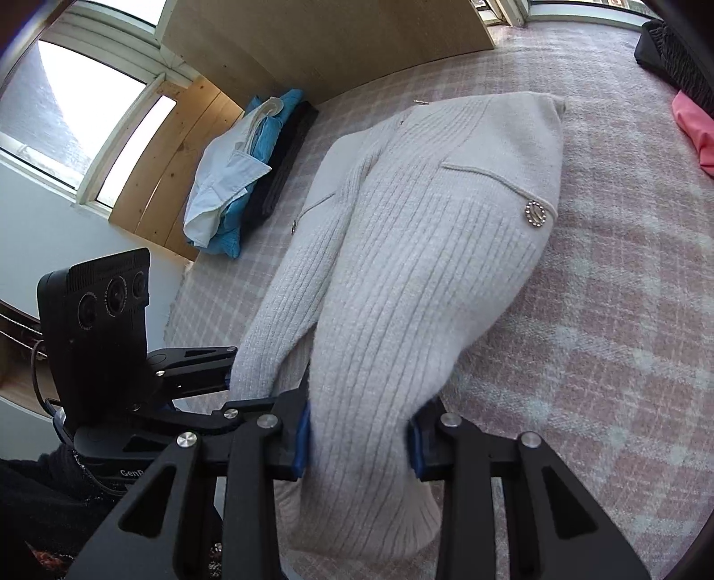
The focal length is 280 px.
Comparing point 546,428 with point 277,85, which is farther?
point 277,85

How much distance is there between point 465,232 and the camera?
0.101 m

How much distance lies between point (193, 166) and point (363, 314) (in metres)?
0.672

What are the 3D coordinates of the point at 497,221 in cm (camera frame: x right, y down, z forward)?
(5.8, -3.2, 10.1)

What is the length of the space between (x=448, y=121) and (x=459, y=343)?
12.9 centimetres

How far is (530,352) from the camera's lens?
11.5cm

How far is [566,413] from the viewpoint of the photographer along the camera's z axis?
9.3cm

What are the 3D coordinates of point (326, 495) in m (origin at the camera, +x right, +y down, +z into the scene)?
(-0.012, 0.076, 0.085)

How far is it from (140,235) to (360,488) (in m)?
0.703

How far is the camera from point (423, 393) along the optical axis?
88mm

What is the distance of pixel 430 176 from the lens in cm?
11.6

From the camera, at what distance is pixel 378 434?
0.277ft

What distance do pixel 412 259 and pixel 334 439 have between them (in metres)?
0.072

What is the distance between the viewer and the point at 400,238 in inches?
4.21

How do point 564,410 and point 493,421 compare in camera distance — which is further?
point 493,421

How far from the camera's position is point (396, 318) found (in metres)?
0.095

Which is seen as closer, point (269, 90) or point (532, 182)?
point (532, 182)
